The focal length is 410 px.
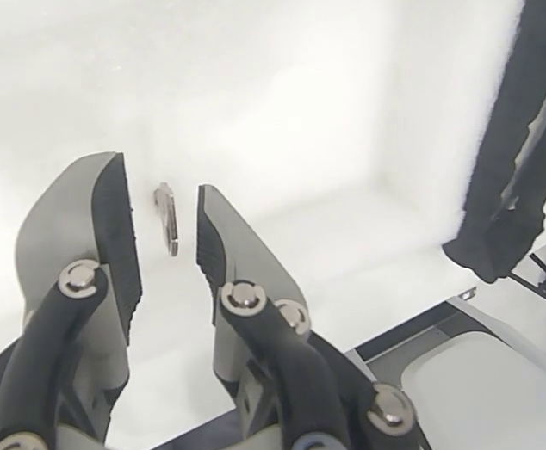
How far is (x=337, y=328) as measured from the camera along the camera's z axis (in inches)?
13.86

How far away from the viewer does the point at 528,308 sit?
8.474 feet

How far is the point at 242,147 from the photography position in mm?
162

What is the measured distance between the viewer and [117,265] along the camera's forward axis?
0.327 ft

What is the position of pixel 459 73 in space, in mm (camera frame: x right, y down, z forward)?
(67, -56, 163)

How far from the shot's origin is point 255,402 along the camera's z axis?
0.084 meters

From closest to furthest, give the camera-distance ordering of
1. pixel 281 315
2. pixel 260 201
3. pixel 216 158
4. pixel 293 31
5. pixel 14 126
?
1. pixel 281 315
2. pixel 14 126
3. pixel 293 31
4. pixel 216 158
5. pixel 260 201

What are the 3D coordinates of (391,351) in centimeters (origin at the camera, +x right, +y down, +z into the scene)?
(18.2, 19.8, 72.7)

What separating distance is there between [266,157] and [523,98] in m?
0.129

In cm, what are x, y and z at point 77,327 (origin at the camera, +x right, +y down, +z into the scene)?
(-3.8, 2.1, 7.7)

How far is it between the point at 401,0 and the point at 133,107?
0.329ft

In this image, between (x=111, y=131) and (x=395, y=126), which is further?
(x=395, y=126)

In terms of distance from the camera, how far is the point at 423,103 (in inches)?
6.84

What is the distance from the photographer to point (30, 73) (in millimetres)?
106

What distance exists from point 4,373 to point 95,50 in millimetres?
91

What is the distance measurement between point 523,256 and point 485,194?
93 millimetres

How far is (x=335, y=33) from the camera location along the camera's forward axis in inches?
5.77

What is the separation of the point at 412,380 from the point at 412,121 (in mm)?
523

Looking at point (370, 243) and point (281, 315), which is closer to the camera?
point (281, 315)

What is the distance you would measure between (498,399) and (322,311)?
36.2 cm

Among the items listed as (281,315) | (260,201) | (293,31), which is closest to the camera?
(281,315)

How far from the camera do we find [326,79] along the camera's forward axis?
0.158m

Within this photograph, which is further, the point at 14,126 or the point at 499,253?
the point at 499,253
